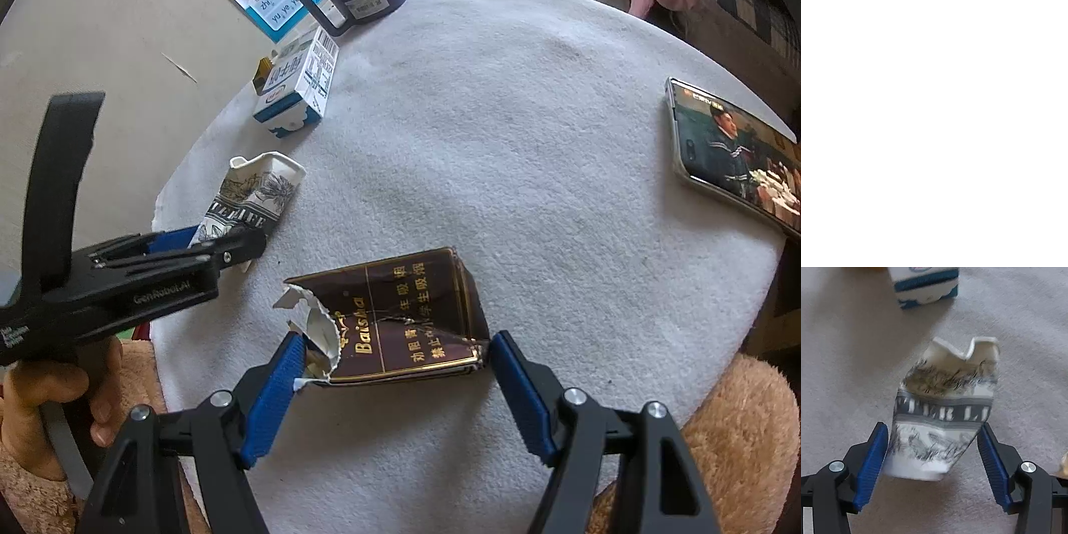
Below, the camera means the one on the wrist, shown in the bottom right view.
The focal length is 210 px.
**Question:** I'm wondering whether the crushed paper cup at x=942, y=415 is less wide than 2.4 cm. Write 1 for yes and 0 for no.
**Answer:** 0

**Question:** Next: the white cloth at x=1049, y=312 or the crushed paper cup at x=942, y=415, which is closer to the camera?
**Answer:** Of the white cloth at x=1049, y=312 and the crushed paper cup at x=942, y=415, nearest the camera position is the crushed paper cup.

